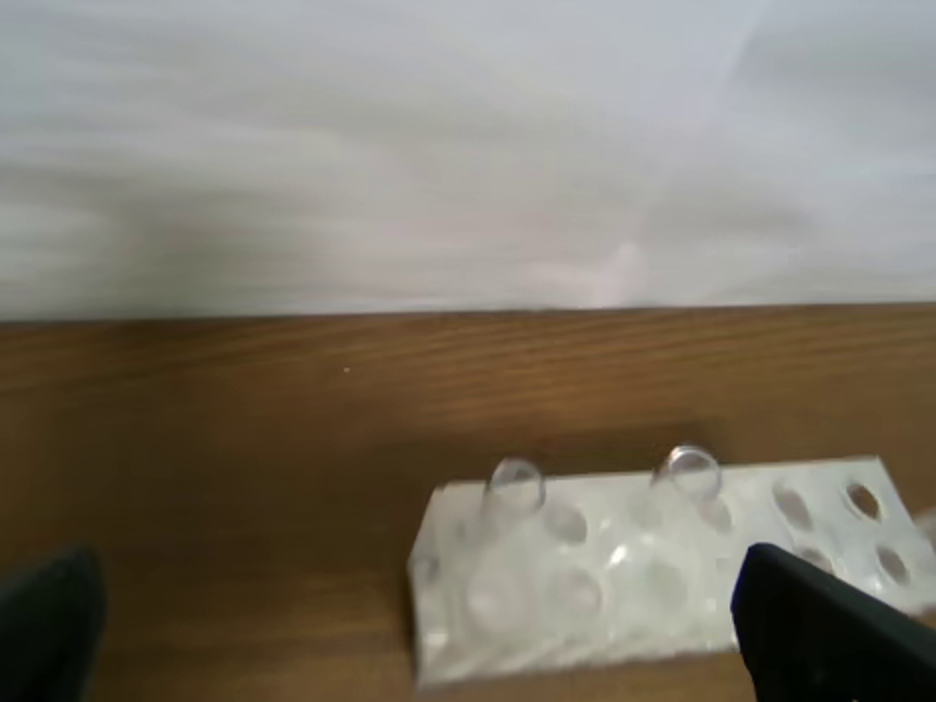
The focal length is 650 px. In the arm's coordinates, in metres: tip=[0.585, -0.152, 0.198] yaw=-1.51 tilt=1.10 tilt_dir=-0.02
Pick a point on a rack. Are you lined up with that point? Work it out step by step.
Rack: at (667, 575)
Going straight down, the gripper lands: below the picture
Error right in the picture: about 0.096 m
Error up in the picture: about 0.040 m
Picture right, in the arm's axes = (cos(yaw), sin(yaw)) = (cos(-1.51), sin(-1.51)) = (0.061, -0.998)
Picture up, in the arm's axes = (-sin(yaw), cos(yaw)) = (0.998, 0.061)
Move = error right * picture right + error up * picture up = 0.096 * (0.061, -0.998) + 0.040 * (0.998, 0.061) = (0.046, -0.093) m
New position = tip + move = (0.585, -0.152) + (0.046, -0.093) = (0.631, -0.245) m
Distance to move = sqrt(0.046^2 + (-0.093)^2) = 0.104 m
Lined up (within 0.02 m)? 0.104 >= 0.02, so no
